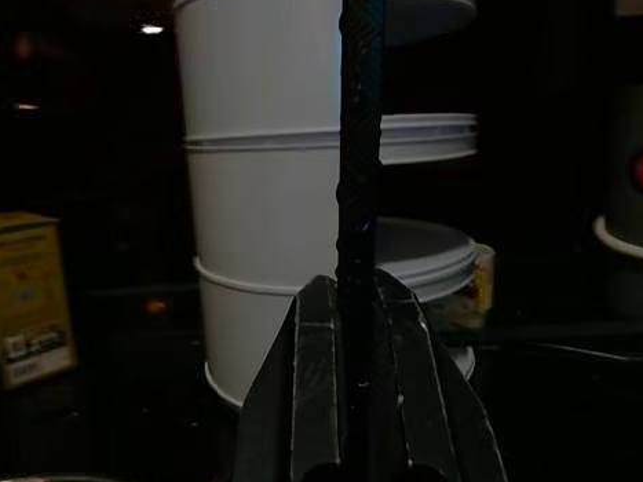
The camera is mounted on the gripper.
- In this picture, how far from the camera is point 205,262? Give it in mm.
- about 446 mm
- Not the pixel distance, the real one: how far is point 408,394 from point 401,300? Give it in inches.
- about 0.8 in
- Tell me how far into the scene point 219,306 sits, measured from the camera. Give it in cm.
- about 43.7 cm
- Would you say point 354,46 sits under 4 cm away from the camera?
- no
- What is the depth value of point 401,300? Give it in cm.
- about 8.9 cm
